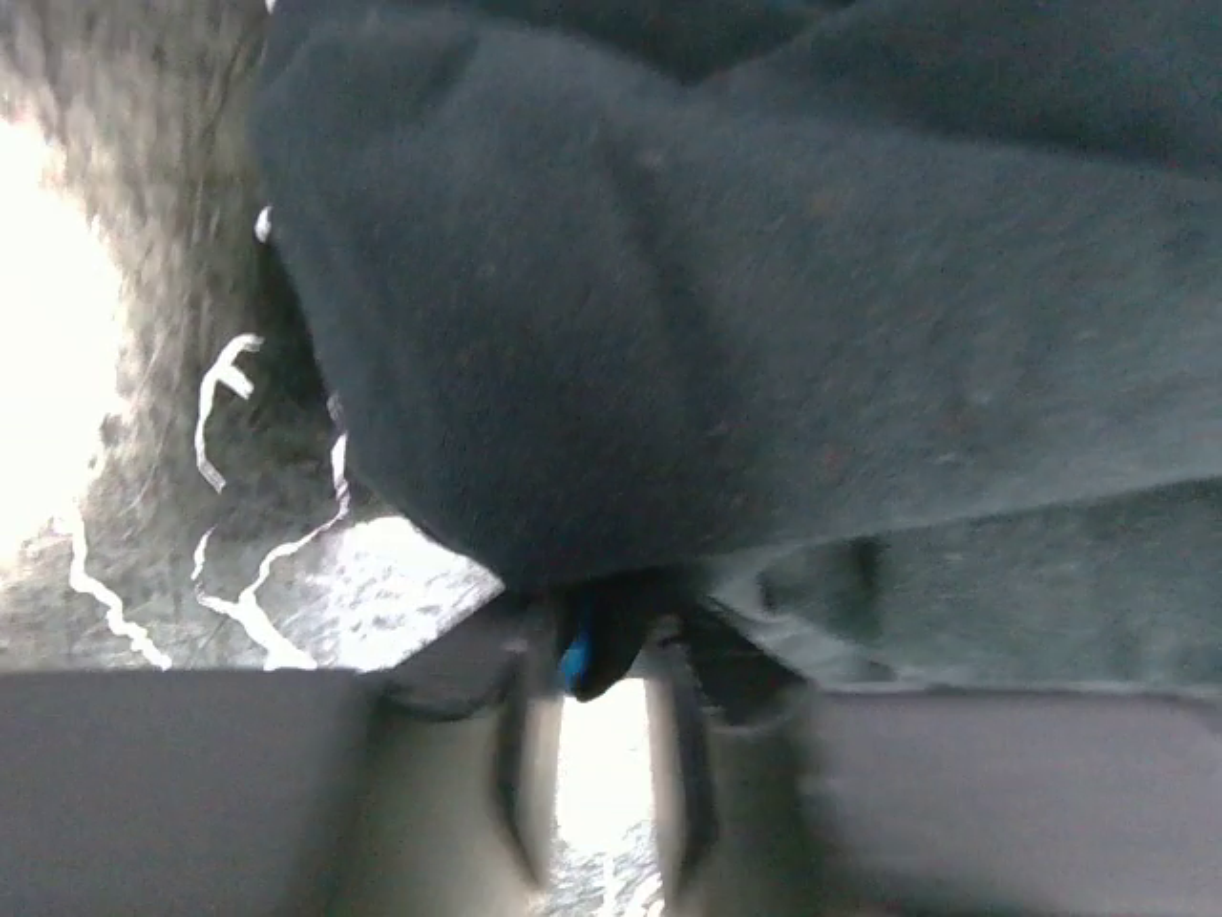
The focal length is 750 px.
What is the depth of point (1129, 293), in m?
0.103
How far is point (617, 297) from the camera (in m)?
0.106
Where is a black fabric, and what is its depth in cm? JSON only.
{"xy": [642, 319], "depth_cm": 10.6}
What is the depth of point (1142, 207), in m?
0.104
